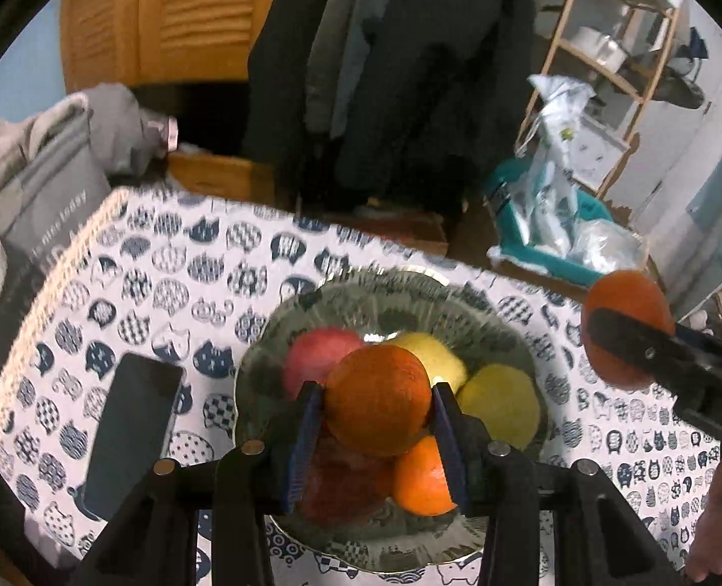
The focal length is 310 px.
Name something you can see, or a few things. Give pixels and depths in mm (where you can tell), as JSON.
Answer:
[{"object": "cat-patterned cloth", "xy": [200, 272], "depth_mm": 290}, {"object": "red apple", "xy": [316, 355], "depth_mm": 201}, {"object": "black phone", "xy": [129, 423], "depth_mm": 192}, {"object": "glass fruit bowl", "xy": [336, 304]}]

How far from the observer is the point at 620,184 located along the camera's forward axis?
4.028ft

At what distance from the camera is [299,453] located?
76 mm

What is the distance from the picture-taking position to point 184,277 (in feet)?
0.94

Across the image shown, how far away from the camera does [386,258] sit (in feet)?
1.06

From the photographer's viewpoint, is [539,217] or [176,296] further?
[539,217]

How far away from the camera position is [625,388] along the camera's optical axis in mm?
107

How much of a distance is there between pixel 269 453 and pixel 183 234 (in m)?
0.32

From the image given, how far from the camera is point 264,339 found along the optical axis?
232 mm

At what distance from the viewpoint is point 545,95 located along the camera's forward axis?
0.32m

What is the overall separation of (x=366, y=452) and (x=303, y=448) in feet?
0.12

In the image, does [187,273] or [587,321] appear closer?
[587,321]

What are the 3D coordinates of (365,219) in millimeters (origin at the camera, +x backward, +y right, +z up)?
(-749, 9, 181)

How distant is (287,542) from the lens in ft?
0.56

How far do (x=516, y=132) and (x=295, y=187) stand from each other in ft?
1.80

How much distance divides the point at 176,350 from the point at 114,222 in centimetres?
20.9

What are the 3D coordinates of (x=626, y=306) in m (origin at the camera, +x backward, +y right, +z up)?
(-0.104, 0.122, -0.004)
